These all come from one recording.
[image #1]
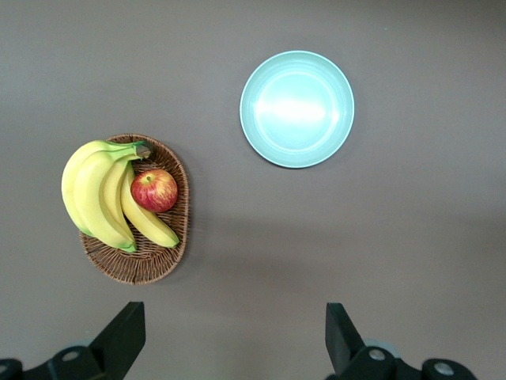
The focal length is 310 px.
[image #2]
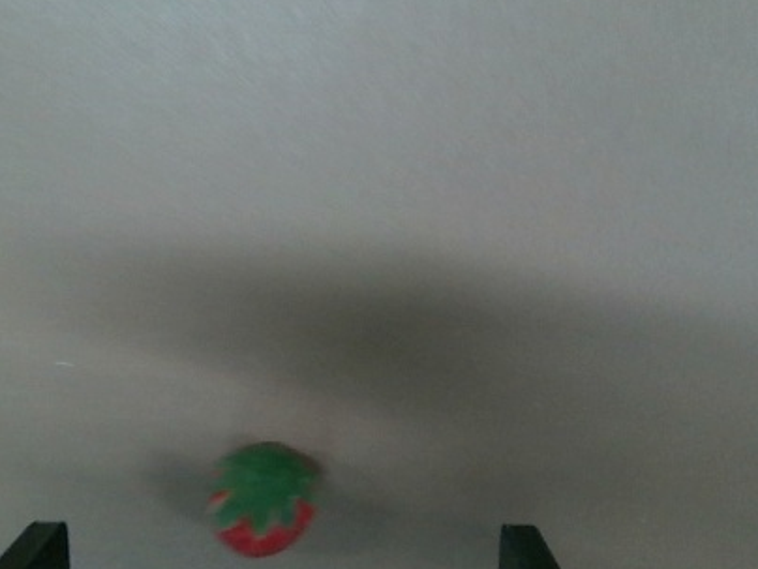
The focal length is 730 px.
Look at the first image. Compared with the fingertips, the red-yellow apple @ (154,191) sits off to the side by 159mm to the left.
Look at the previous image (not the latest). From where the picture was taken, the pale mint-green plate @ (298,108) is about 547mm away.
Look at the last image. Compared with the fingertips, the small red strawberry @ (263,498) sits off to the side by 9mm to the left.
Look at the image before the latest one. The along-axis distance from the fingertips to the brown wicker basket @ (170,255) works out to 408mm.
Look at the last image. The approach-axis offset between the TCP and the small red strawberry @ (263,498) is 37mm.
